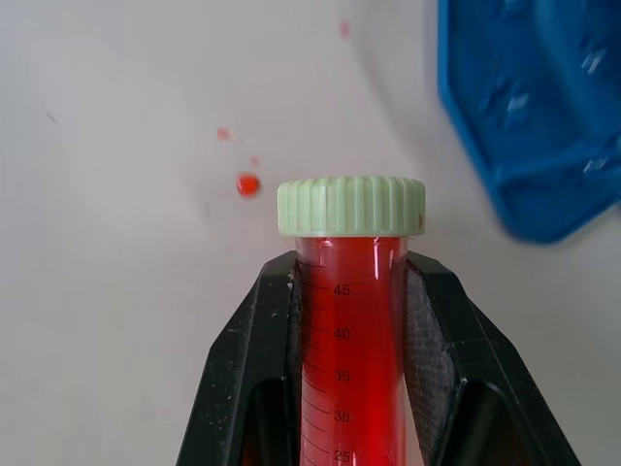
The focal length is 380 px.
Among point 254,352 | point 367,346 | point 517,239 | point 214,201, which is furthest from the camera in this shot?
point 517,239

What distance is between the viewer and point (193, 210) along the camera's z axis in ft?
0.36

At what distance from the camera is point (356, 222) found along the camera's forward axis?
81 millimetres

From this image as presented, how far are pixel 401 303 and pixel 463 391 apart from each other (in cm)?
3.1

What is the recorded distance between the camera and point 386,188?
81mm

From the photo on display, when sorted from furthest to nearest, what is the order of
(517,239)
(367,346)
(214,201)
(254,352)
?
(517,239) > (214,201) > (367,346) > (254,352)

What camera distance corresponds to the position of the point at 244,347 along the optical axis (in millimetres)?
66

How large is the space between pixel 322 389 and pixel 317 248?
0.03 m

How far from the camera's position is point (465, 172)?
13.0 cm

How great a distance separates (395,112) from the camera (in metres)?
0.13

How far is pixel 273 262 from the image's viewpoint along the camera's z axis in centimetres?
9.6

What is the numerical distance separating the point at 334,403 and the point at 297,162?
68 millimetres

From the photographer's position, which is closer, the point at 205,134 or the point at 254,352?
the point at 254,352

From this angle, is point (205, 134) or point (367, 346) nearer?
point (367, 346)

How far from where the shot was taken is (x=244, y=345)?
0.07 m

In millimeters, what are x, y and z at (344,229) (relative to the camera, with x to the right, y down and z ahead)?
(7, -1, 82)

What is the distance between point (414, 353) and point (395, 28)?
104mm

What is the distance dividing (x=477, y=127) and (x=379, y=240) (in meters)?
0.07

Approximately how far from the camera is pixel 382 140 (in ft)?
0.41

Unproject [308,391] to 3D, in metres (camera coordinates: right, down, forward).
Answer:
(-0.001, 0.038, 0.091)

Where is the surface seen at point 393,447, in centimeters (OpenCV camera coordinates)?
(2.0, 5.1, 9.1)
